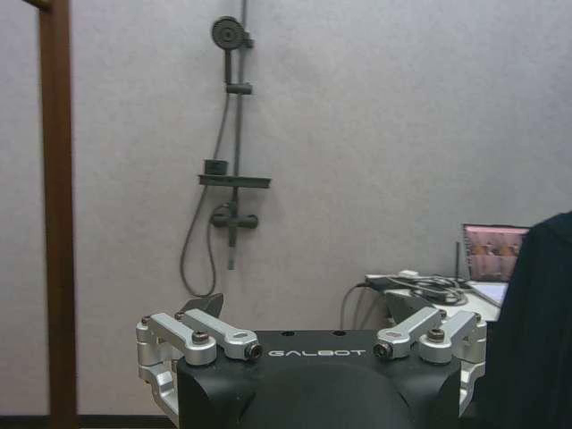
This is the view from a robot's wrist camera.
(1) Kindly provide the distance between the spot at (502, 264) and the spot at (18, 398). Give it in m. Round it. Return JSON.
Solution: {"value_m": 2.11}
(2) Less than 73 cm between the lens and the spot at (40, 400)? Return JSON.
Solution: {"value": false}
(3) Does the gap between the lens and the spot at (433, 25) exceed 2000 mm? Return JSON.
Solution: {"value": false}
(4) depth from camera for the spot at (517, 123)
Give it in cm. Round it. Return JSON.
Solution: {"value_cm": 141}
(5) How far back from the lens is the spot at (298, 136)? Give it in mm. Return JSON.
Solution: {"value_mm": 1349}
